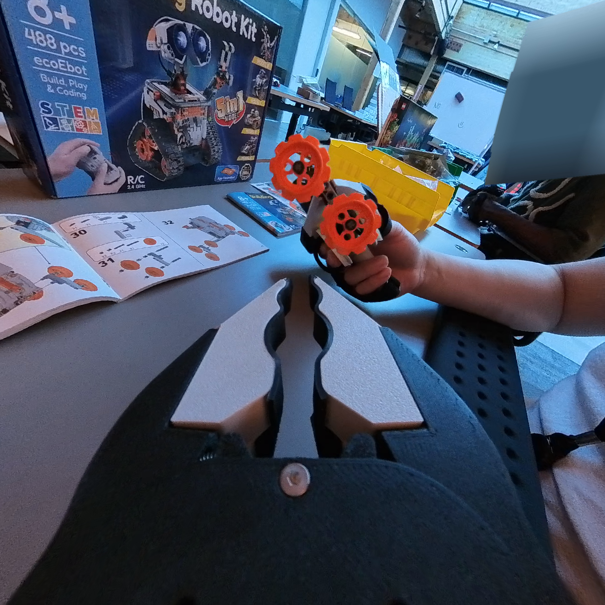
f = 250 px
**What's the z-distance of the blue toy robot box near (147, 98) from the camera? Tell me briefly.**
28.8 centimetres from the camera.

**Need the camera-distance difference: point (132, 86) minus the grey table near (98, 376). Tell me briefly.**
Point (132, 86) sits 10.7 centimetres further back.

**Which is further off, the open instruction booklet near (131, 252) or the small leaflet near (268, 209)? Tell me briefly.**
The small leaflet, by depth.

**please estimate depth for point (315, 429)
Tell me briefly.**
Depth: 18.3 centimetres.

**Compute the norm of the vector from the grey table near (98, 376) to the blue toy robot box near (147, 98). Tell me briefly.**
Just about 30.9 centimetres.

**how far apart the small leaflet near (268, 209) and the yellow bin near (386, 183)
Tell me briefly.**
Roughly 29.2 centimetres in a straight line.

